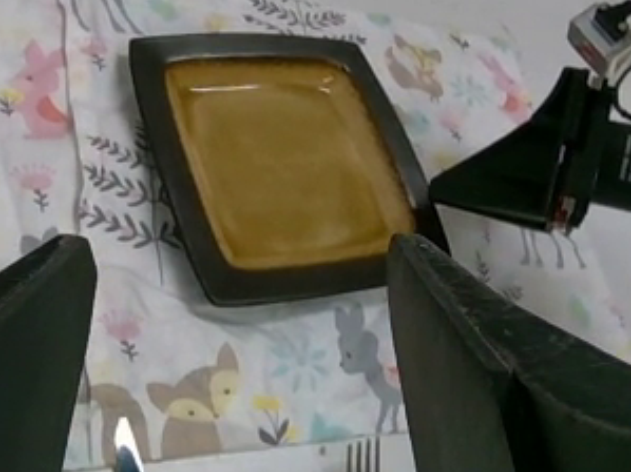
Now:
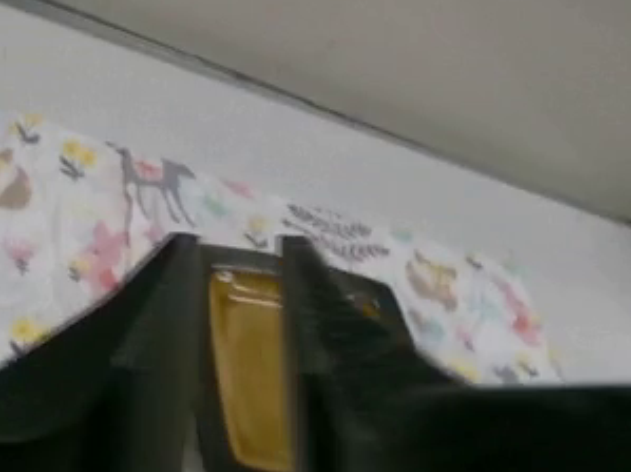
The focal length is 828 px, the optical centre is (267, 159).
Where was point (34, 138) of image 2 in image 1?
out of view
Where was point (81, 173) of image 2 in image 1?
out of view
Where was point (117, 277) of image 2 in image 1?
[58, 105]
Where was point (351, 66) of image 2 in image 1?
out of view
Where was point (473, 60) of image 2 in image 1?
out of view
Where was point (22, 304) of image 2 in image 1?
out of view
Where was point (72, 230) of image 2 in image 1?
out of view
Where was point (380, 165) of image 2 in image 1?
out of view
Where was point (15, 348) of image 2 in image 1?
out of view
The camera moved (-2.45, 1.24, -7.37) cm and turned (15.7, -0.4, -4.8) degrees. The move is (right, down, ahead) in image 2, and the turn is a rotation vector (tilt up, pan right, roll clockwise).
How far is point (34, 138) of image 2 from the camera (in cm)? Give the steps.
In image 1: out of view, so can't triangulate
Depth by eye ~ 62.8 cm
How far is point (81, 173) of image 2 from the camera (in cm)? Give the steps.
In image 1: out of view, so can't triangulate
Depth by eye ~ 62.7 cm
